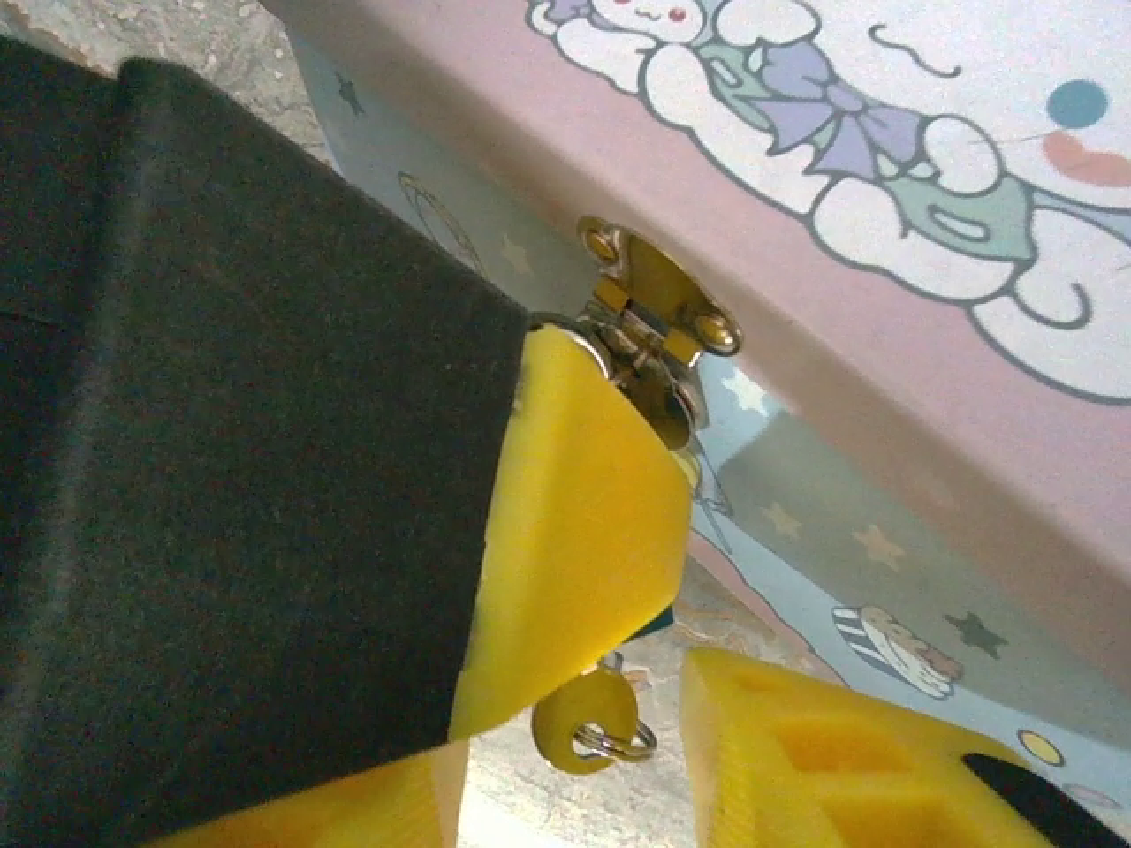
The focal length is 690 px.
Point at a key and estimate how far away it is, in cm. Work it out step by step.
Pixel: (592, 719)
Edges: (540, 750), (636, 706)
Apparent size = sqrt((636 - 540)**2 + (750 - 706)**2) = 106 px
Physical size ~ 1.4 cm
Distance from the camera = focal length * physical size / apparent size = 690 * 1.4 / 106 = 9.1 cm
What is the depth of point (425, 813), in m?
0.067
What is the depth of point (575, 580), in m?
0.062
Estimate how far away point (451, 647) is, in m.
0.056
